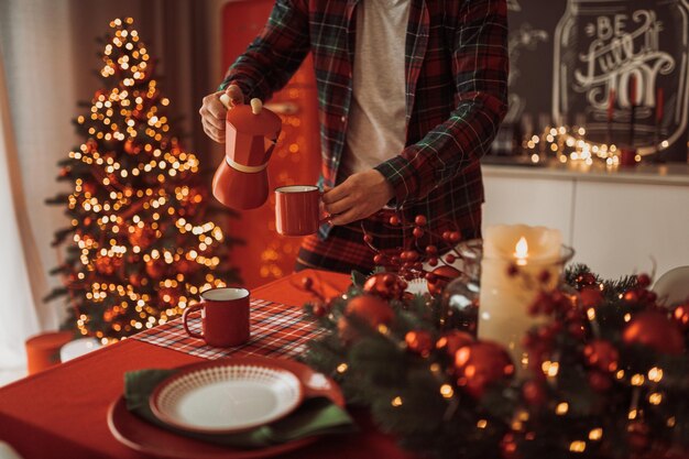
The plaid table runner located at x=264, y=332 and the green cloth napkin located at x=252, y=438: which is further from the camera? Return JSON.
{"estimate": "plaid table runner"}
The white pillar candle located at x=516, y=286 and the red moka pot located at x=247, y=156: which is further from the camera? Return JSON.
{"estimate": "red moka pot"}
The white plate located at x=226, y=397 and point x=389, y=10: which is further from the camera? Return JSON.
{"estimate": "point x=389, y=10"}
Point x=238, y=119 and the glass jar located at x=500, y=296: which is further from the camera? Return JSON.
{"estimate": "point x=238, y=119"}
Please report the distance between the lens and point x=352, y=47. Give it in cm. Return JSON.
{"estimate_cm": 228.0}
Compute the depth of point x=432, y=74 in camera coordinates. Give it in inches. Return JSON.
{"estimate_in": 87.2}
